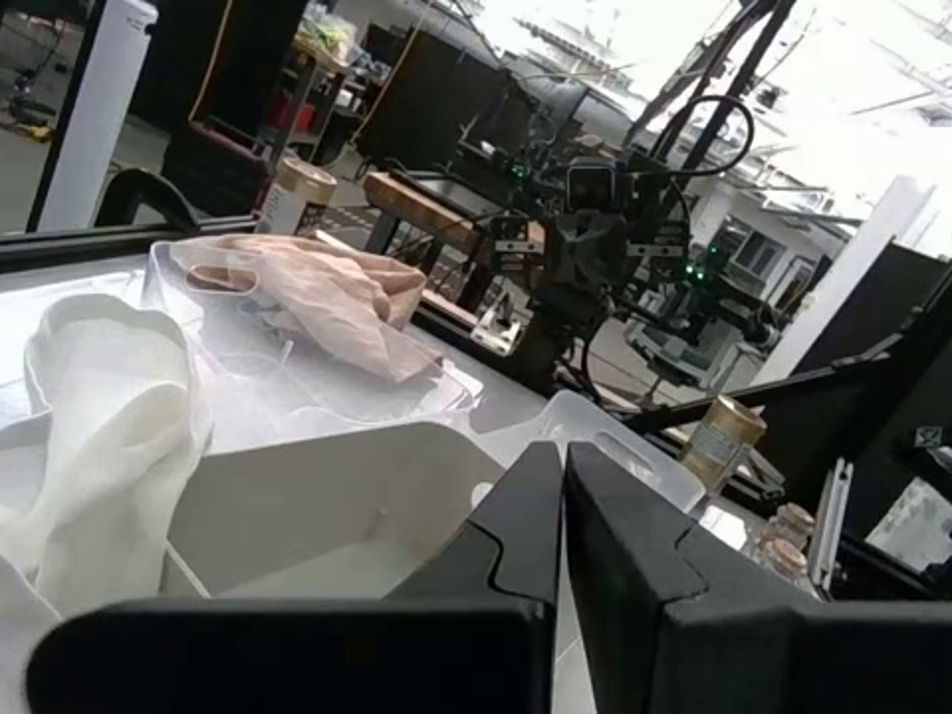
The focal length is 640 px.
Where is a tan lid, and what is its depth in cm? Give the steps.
Pixel: (298, 177)
Edge pixels: (280, 169), (332, 193)
Size in pixels = √((332 − 280)² + (193 − 169)²) = 57 px
Actual size ≈ 5.5 cm
Distance from the camera = focal length × actual size / size in pixels = 640 × 5.5 / 57 = 61.8 cm
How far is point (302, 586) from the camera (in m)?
0.318
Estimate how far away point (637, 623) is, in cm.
6.6
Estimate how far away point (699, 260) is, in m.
2.212
